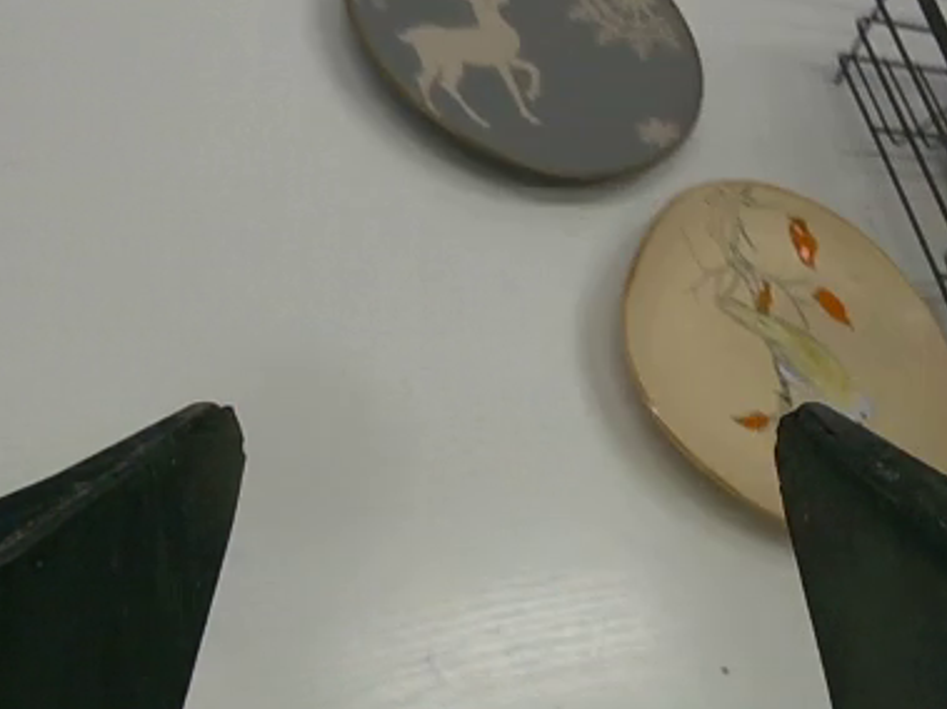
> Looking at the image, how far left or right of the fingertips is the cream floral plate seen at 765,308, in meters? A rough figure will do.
Right: 0.12m.
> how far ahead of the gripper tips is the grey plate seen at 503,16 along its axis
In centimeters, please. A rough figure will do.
39cm.
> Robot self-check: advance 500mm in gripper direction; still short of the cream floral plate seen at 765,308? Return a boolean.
False
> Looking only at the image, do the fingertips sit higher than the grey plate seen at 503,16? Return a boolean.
False.
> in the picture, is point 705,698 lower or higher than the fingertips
Lower.
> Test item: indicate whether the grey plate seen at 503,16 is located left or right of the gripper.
Left.
